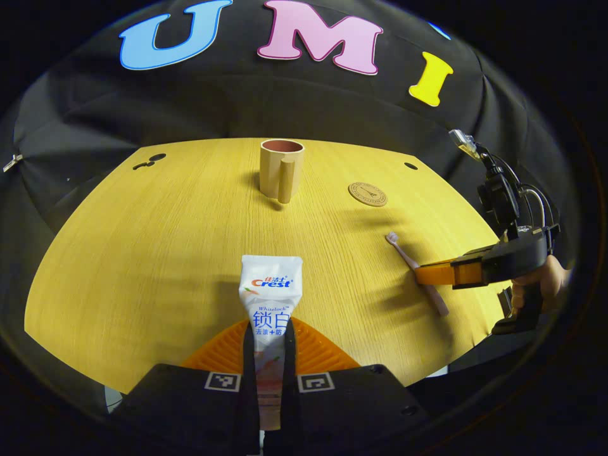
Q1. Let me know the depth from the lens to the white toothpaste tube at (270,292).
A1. 13.4 centimeters

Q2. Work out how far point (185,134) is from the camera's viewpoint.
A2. 50.9 centimeters

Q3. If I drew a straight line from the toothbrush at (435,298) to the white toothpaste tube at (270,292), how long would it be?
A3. 27.0 centimeters

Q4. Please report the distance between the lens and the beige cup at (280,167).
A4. 29.5 centimeters

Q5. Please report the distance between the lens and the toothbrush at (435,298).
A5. 25.1 centimeters

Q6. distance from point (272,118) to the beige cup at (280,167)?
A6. 36.7 centimeters

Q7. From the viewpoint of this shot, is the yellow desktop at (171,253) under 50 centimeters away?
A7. yes

